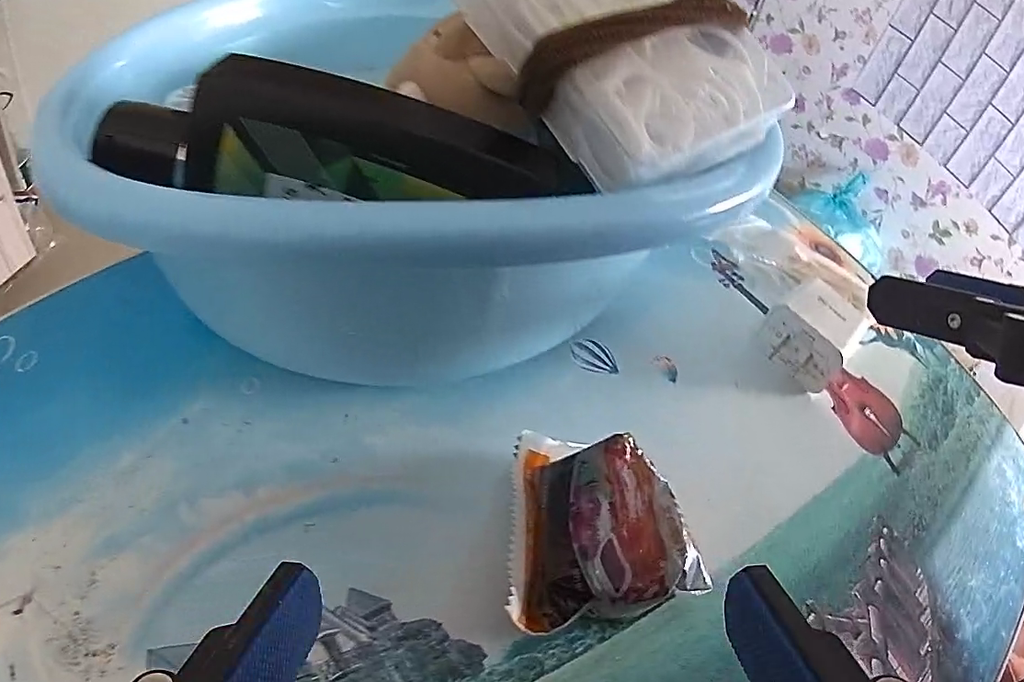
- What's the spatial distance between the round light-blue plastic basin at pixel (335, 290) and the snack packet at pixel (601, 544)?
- 3.3 in
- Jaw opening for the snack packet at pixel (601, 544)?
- 1.8 in
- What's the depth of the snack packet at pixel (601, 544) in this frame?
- 5.2 in
